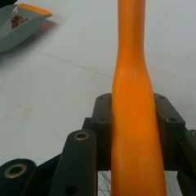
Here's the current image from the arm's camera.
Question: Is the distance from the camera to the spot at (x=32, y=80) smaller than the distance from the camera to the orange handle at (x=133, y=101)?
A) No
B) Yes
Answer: A) No

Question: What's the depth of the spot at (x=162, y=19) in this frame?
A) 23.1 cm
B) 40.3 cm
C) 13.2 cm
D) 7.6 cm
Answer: A) 23.1 cm

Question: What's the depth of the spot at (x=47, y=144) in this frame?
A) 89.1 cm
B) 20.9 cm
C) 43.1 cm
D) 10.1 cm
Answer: B) 20.9 cm

